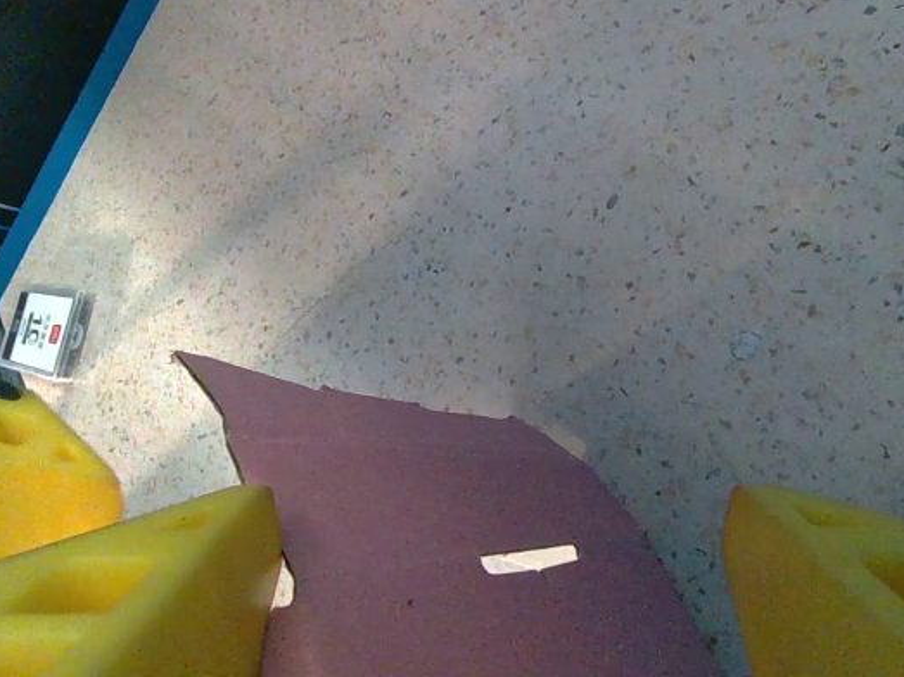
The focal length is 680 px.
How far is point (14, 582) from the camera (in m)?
0.065
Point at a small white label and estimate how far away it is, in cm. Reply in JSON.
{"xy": [45, 322], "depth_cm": 41.8}
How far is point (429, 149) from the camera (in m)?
0.279
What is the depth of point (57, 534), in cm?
16.1
